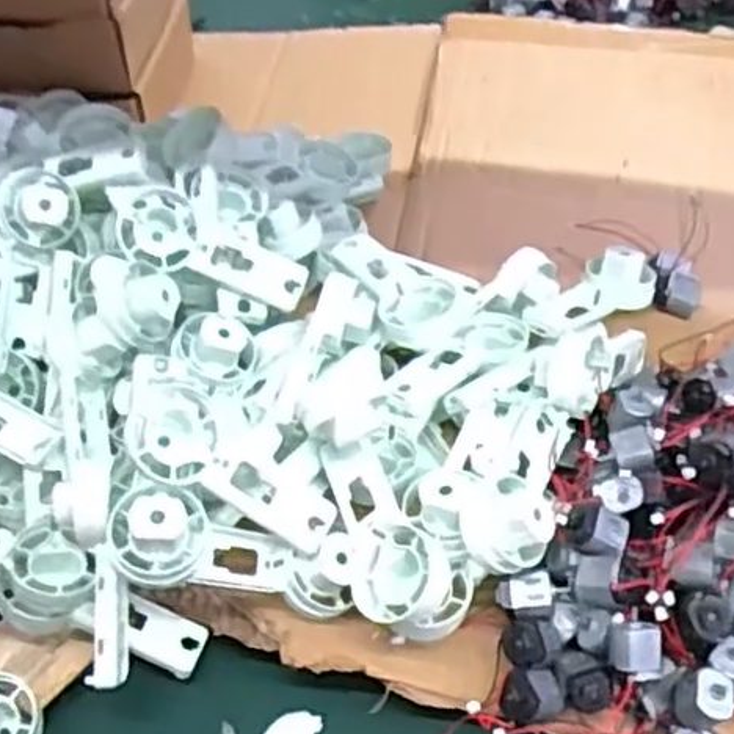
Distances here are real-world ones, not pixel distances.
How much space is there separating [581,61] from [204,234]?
1.164 feet

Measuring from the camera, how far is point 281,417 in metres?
0.445

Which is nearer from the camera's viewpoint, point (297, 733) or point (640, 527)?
point (297, 733)

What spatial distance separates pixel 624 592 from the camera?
393mm

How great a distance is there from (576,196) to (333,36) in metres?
0.286

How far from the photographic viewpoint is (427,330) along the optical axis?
50.3 cm

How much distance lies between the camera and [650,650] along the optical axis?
38.6cm

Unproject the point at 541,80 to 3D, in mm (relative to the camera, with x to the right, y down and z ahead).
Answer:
(121, -197, 711)

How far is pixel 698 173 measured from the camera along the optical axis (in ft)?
2.126

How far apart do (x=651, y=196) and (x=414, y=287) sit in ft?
0.660

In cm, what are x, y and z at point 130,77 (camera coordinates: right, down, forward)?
(-15.8, -19.2, 68.2)

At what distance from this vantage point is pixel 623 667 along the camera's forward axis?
0.383m

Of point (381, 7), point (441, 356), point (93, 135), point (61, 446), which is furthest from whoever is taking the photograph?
point (381, 7)

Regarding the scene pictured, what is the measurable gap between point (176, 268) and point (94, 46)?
0.251 meters

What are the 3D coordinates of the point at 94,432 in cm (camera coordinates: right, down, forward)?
(-12.5, 3.0, 46.4)

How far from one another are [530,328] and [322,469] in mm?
143

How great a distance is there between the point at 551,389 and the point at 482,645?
0.119 m

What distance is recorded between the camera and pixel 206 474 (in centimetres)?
40.6

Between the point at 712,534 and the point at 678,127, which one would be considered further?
the point at 678,127

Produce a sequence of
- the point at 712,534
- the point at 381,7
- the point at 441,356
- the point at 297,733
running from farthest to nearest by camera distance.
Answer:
the point at 381,7 > the point at 441,356 > the point at 712,534 > the point at 297,733

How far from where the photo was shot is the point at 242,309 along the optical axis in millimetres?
497

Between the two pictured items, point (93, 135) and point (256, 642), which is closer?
point (256, 642)

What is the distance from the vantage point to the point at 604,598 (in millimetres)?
402
